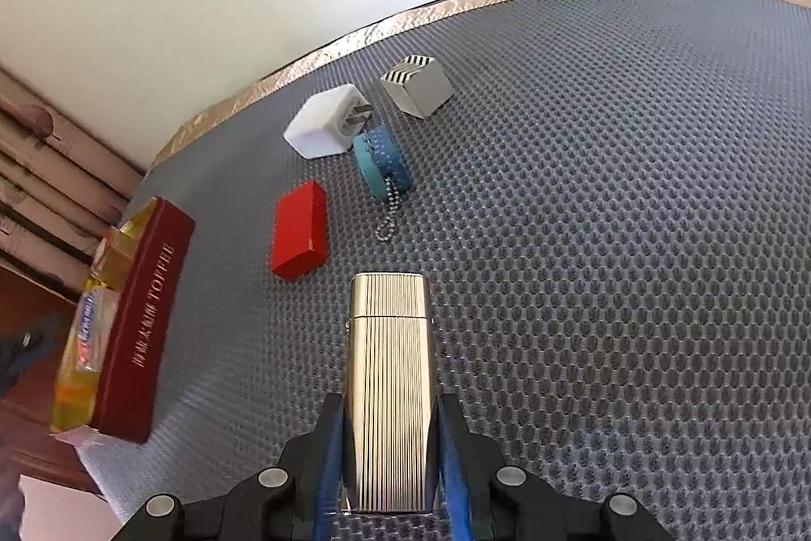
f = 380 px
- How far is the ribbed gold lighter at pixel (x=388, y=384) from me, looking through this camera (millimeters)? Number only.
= 113
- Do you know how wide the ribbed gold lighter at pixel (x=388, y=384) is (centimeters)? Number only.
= 2.7
